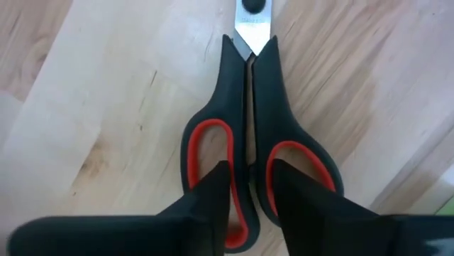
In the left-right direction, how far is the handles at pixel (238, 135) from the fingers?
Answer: 0.6 cm to the left.
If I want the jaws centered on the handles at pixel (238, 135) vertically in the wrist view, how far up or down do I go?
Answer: 1.6 cm up.
